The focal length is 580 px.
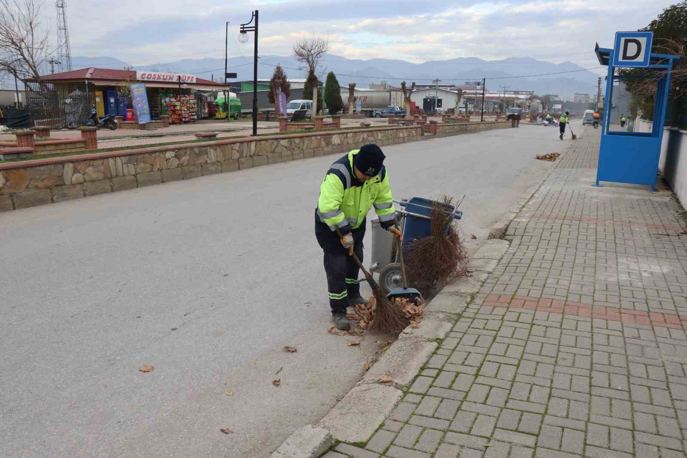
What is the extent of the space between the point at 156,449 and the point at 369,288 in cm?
317

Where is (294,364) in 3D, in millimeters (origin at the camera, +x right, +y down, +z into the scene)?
(-355, 987, 4246)

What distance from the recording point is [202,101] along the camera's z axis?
41.2 metres

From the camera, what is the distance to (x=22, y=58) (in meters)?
28.8

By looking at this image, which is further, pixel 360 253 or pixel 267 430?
pixel 360 253

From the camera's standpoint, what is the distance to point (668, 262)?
259 inches

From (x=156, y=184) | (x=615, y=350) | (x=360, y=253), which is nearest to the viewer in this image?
(x=615, y=350)

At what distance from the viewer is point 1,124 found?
29453 millimetres

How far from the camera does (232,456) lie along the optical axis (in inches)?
123

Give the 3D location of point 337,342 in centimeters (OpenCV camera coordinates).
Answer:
(-5, 91, 471)

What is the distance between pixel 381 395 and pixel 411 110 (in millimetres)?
68003

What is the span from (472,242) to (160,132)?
20527 mm

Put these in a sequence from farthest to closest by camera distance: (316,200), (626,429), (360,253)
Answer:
1. (316,200)
2. (360,253)
3. (626,429)

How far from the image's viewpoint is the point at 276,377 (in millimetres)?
4039

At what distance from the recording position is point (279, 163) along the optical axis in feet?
56.7

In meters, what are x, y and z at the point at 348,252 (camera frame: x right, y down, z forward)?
(0.05, 0.20, 4.96)

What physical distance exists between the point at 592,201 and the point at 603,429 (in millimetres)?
8450

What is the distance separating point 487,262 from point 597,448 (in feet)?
11.9

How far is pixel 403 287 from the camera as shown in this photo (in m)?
5.06

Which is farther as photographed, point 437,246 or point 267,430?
point 437,246

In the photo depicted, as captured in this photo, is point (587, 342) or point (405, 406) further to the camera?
point (587, 342)

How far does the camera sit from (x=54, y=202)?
10.3 metres

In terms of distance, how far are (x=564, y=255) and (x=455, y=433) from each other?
423cm
